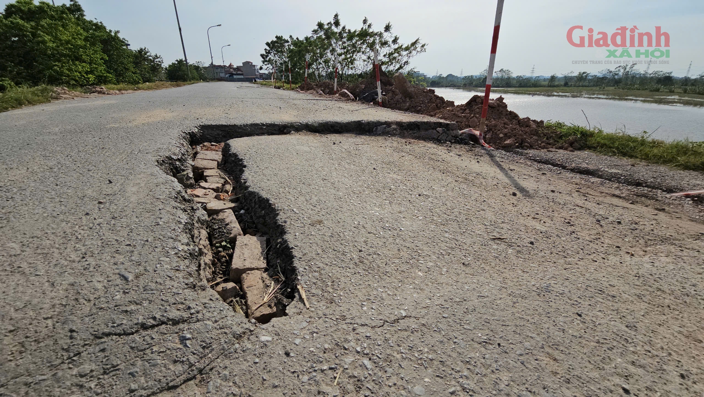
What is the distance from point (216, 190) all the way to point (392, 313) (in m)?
2.23

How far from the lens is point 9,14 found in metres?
13.1

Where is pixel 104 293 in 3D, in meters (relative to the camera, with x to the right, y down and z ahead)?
(-1.10, 0.42, 1.34)

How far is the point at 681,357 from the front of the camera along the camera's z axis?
48.3 inches

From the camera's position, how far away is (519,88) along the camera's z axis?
1609 cm

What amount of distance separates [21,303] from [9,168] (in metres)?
2.30

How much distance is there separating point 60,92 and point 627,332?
12917 millimetres

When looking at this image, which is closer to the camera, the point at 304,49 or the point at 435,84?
the point at 435,84

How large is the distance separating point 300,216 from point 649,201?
3.21 metres

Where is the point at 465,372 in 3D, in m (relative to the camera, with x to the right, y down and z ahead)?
(0.43, 0.66, 1.15)

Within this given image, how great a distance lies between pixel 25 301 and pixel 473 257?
7.35 ft

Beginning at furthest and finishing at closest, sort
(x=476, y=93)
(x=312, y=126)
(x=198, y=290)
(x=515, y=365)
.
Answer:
(x=476, y=93) > (x=312, y=126) > (x=198, y=290) > (x=515, y=365)

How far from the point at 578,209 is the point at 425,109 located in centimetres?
489

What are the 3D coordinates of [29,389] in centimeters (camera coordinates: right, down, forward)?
(-105, 62, 98)

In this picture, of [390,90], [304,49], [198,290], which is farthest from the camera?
[304,49]

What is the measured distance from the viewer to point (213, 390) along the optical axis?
3.48ft

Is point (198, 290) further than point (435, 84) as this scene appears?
No

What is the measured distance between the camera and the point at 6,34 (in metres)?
10.3

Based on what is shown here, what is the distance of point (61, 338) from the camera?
3.74ft

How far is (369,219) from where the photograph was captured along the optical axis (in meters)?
2.26

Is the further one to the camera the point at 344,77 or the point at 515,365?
the point at 344,77

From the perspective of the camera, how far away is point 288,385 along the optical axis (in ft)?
3.56

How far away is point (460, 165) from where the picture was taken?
3.69 meters
